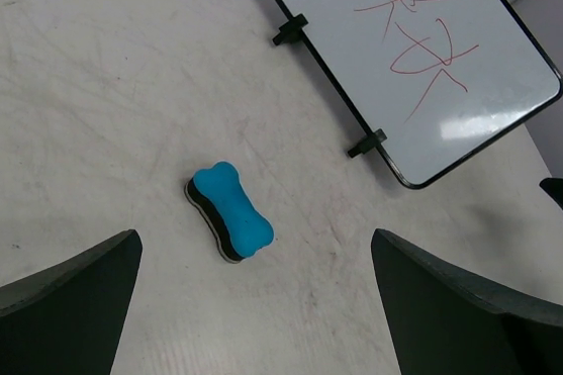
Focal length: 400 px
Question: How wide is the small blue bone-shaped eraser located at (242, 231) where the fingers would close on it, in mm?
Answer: ~34 mm

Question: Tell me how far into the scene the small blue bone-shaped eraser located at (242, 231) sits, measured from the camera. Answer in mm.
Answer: ~281 mm

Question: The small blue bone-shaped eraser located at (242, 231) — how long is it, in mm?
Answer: ~70 mm

